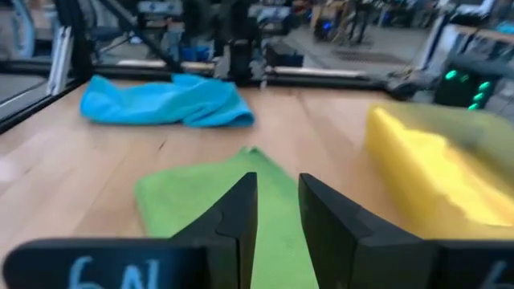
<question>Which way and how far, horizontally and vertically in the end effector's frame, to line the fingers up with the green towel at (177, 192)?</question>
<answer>0.102 m to the left, 0.099 m down</answer>
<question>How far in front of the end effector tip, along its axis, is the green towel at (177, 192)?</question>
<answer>0.161 m</answer>
